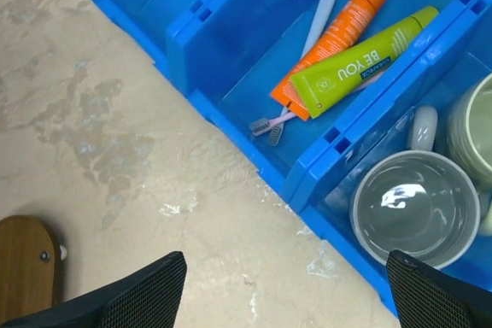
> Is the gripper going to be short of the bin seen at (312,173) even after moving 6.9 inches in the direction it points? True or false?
false
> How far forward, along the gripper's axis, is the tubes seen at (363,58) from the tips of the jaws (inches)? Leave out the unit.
9.2
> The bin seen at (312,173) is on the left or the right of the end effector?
right
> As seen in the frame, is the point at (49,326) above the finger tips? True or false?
false
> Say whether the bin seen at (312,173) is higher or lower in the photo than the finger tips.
higher
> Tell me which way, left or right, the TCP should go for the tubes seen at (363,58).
right
